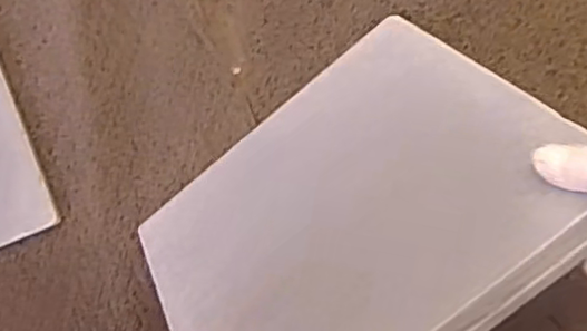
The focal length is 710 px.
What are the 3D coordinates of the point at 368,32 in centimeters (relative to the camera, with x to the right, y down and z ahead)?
(6.5, -11.6, 64.6)

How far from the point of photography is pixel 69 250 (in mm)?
669

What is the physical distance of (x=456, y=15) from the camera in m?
0.645

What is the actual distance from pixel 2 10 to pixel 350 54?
1.093 ft

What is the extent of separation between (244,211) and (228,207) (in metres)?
0.021

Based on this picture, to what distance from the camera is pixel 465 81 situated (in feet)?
1.716

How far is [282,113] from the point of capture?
25.44 inches

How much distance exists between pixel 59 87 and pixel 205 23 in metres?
0.150

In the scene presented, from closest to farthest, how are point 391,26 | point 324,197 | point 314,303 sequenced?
point 314,303
point 324,197
point 391,26

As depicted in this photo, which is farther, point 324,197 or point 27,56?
point 27,56

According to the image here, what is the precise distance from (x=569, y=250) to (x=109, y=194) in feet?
1.373

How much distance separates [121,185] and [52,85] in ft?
0.377

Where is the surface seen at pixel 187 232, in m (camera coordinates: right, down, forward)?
(-0.092, 0.058, 0.606)

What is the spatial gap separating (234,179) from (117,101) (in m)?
0.141

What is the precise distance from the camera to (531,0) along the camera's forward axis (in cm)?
64.0

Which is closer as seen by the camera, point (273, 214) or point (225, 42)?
point (273, 214)

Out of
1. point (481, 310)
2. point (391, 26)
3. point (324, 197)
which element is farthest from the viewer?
point (391, 26)

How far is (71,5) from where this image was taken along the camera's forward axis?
0.666 meters

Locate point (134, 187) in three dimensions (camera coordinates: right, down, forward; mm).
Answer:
(-151, 21, 663)

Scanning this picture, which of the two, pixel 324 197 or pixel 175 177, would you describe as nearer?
pixel 324 197

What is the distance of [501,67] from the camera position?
645 mm

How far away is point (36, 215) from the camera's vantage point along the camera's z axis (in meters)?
0.667

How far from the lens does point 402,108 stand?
554 millimetres
